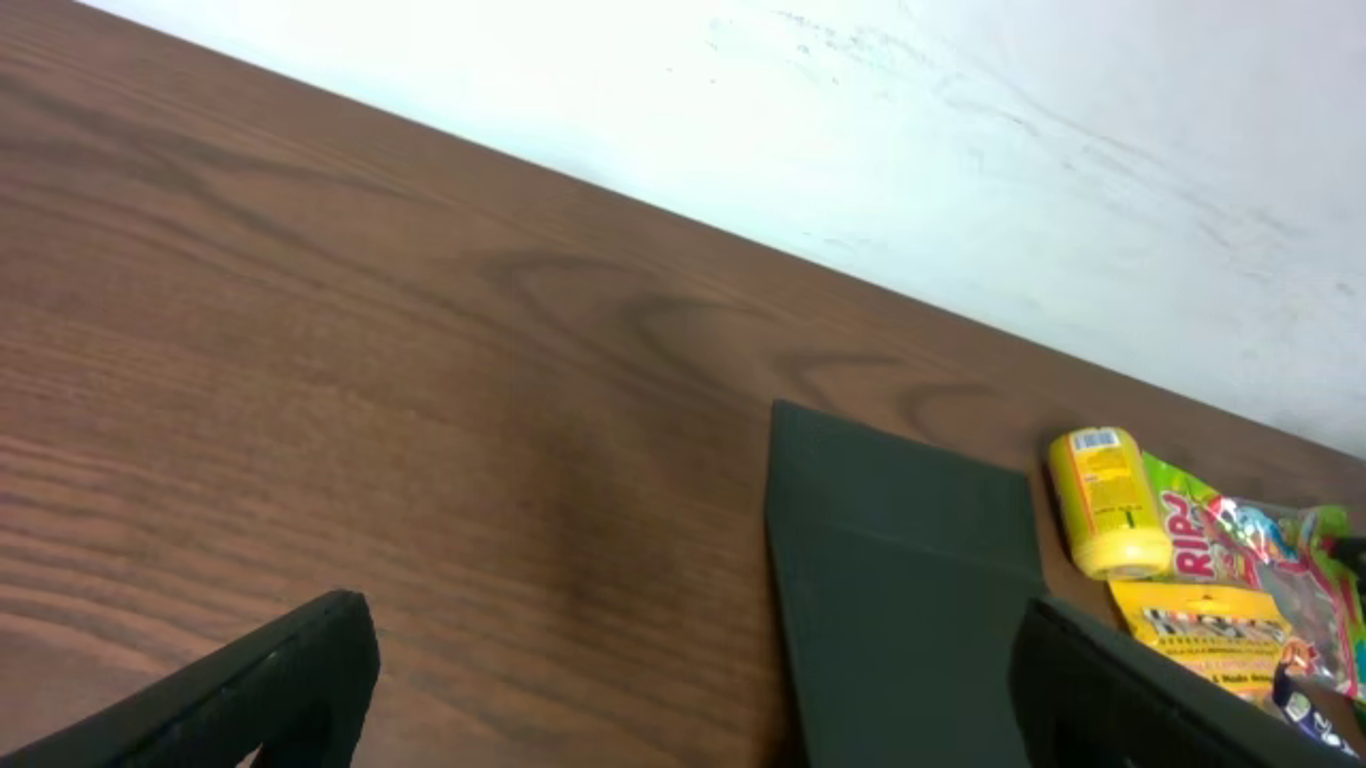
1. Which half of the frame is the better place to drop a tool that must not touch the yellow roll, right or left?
Left.
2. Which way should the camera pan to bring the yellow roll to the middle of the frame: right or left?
Right.
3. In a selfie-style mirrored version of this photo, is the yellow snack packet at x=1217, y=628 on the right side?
No.
